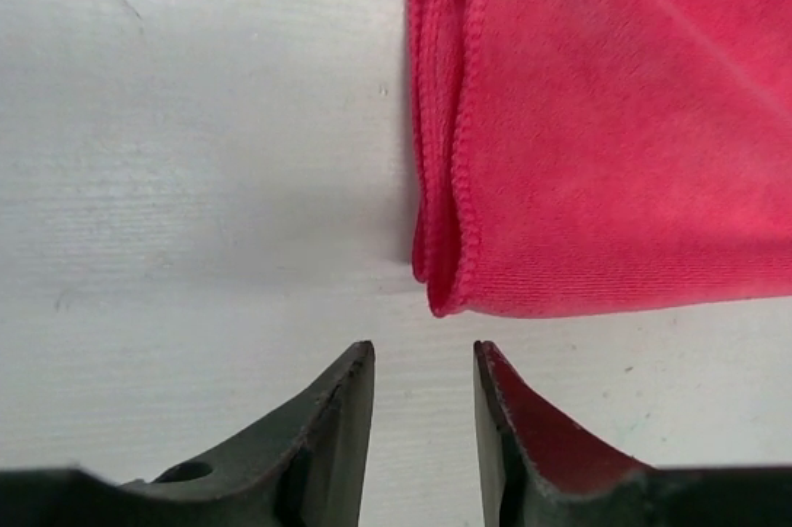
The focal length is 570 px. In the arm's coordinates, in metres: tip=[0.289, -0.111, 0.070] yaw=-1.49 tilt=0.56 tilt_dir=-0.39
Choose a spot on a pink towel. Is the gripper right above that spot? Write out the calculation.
Pink towel: at (661, 88)
Going straight down, the gripper lands at: (384, 266)
Error right in the image ≈ 0.097 m
Error up in the image ≈ 0.061 m
Image right, in the arm's axes = (cos(yaw), sin(yaw)) = (cos(-1.49), sin(-1.49)) = (0.081, -0.997)
Image up, in the arm's axes = (-sin(yaw), cos(yaw)) = (0.997, 0.081)
Move = error right * image right + error up * image up = 0.097 * (0.081, -0.997) + 0.061 * (0.997, 0.081) = (0.069, -0.092) m
Target = tip + move = (0.289, -0.111) + (0.069, -0.092) = (0.358, -0.203) m
Distance to move = sqrt(0.069^2 + (-0.092)^2) = 0.115 m
Lined up (within 0.02 m)? 0.115 >= 0.02, so no
